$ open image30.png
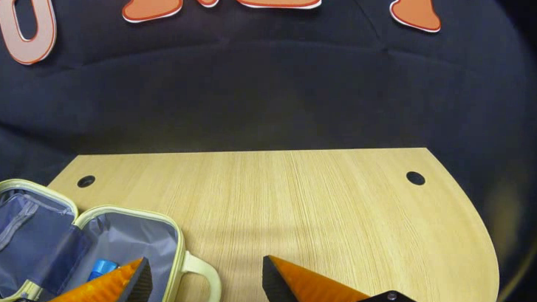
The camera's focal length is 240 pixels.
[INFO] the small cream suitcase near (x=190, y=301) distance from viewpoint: 26.5 centimeters
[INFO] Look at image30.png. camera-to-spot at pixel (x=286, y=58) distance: 42.5 centimeters
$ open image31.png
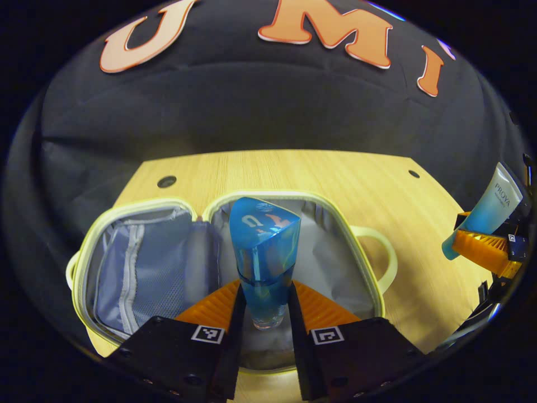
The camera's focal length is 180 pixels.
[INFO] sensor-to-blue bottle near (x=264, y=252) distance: 8.2 centimeters
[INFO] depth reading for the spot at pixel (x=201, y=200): 41.6 centimeters
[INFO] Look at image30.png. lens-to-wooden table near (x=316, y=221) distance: 42.2 centimeters
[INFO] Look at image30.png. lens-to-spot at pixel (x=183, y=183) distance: 50.1 centimeters
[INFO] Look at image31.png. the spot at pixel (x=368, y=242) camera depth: 33.6 centimeters
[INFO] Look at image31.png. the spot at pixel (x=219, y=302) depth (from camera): 9.7 centimeters
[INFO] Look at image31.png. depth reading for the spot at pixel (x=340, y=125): 50.3 centimeters
